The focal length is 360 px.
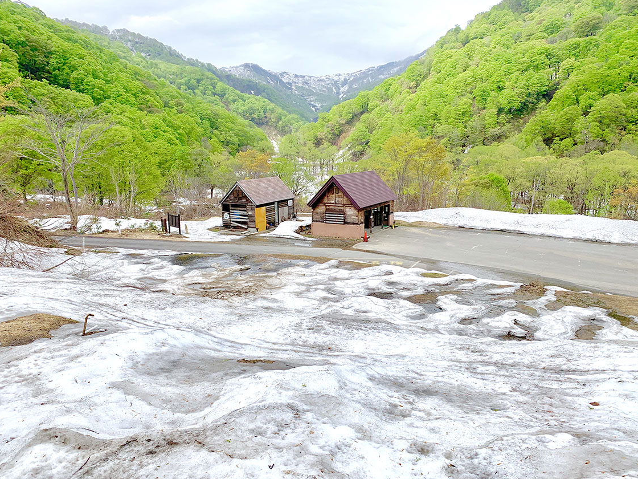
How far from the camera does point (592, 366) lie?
7.64 meters

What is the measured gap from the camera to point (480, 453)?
4162 mm

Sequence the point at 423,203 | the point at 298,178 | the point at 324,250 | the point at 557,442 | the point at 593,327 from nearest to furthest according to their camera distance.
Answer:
1. the point at 557,442
2. the point at 593,327
3. the point at 324,250
4. the point at 423,203
5. the point at 298,178

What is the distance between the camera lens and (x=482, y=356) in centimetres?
858

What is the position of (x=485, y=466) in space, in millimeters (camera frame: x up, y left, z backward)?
(-2436, -1791, -3931)

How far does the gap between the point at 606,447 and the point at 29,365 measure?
25.6 ft

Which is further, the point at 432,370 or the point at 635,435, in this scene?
the point at 432,370

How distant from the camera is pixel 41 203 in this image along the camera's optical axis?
107 feet

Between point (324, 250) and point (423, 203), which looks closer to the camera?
point (324, 250)

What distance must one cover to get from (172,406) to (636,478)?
206 inches

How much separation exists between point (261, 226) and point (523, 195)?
33.5 meters

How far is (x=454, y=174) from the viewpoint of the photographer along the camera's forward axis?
147ft

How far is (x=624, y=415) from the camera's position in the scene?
17.4 feet

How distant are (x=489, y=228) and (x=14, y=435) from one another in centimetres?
3003

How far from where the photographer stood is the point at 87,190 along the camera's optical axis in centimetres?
4027

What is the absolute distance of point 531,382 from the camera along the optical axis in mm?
6907

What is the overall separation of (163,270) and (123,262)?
260 cm

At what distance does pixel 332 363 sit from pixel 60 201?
41.3 meters

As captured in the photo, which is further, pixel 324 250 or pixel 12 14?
pixel 12 14

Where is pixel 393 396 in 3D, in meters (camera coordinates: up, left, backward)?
(-2.45, -1.17, -5.72)

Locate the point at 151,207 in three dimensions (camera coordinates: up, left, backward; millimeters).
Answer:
(4335, 22874, -49887)

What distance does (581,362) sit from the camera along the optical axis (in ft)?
25.9

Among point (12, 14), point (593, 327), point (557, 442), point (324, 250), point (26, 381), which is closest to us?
point (557, 442)
